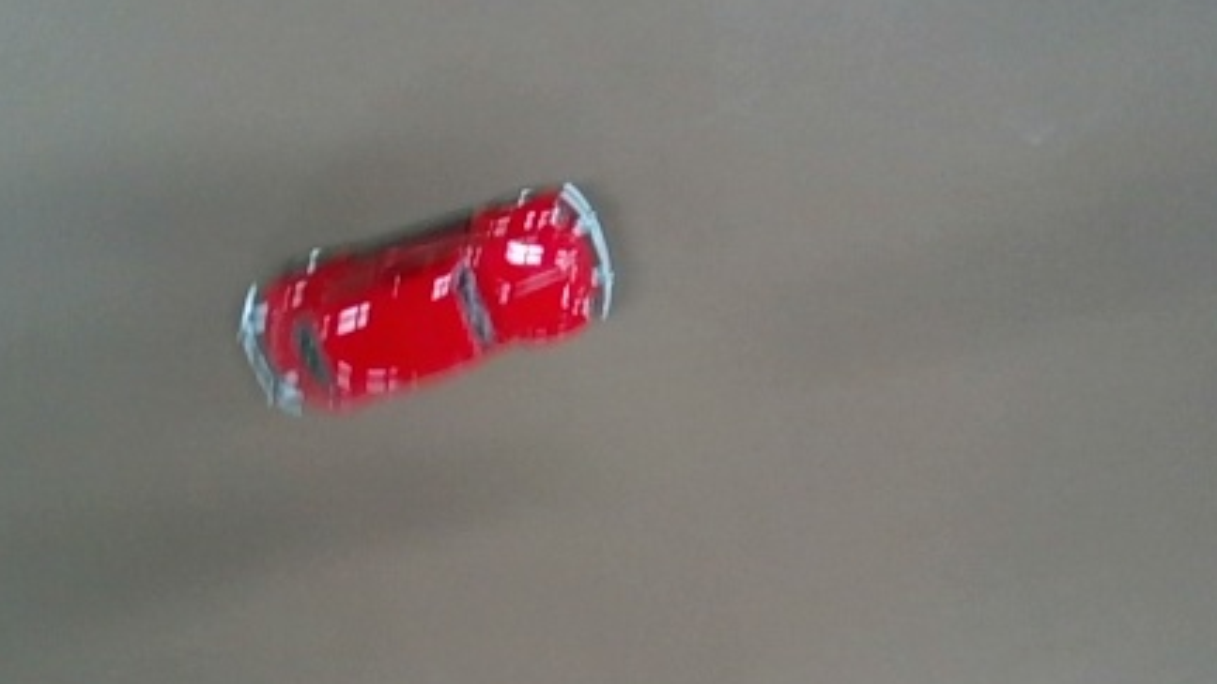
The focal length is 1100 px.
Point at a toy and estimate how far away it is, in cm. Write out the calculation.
Location: (426, 299)
Edge pixels: (247, 354), (610, 251)
Size in the image = sqrt((610 - 247)^2 + (354 - 251)^2) = 377 px
Physical size: about 12.1 cm
Depth = focal length * physical size / size in the image = 1100 * 12.1 / 377 = 35.3 cm
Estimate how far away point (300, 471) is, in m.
0.370
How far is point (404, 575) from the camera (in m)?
0.387
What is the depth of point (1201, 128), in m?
0.349
